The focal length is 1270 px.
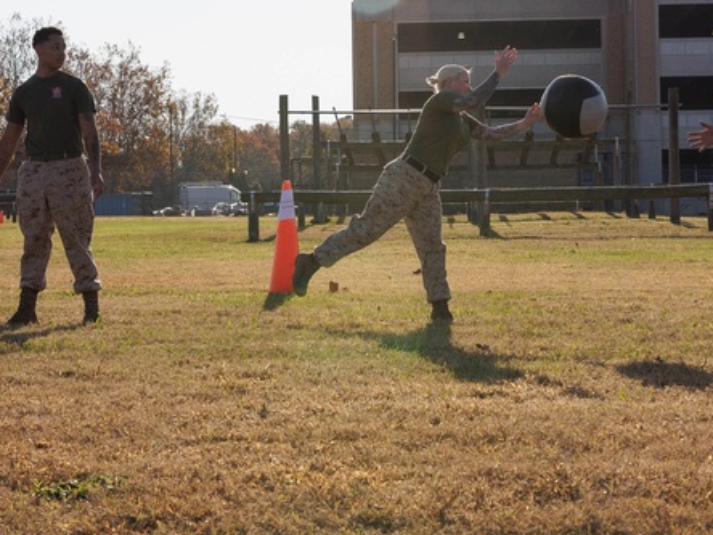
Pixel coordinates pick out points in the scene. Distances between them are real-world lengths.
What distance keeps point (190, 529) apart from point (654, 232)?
1992 cm

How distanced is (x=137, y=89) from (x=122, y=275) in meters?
60.8

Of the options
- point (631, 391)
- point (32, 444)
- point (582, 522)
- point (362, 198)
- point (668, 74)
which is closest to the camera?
point (582, 522)

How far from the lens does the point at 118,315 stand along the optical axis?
344 inches

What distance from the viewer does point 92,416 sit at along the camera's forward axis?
196 inches

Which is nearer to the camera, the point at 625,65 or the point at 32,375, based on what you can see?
the point at 32,375

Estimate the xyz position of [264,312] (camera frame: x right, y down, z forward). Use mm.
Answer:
(-628, 302, 8737)

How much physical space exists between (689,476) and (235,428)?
1676mm

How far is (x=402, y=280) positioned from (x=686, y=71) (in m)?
40.9

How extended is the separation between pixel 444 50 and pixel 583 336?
157 feet

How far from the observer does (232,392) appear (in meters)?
5.48

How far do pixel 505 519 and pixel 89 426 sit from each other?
75.9 inches

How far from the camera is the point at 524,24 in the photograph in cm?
5385

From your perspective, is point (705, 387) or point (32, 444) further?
point (705, 387)

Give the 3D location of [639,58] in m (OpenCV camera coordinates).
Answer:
(11.35, -8.35, 50.09)

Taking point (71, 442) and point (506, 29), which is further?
point (506, 29)

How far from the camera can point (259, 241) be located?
2130cm

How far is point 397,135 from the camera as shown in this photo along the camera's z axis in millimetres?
37816

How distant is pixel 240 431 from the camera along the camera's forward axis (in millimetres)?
4646

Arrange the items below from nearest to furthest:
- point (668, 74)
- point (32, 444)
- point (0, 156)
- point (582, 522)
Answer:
point (582, 522)
point (32, 444)
point (0, 156)
point (668, 74)

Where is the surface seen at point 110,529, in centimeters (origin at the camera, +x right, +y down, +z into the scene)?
(-65, 69, 345)

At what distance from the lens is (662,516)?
3465mm

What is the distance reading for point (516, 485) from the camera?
3791 mm
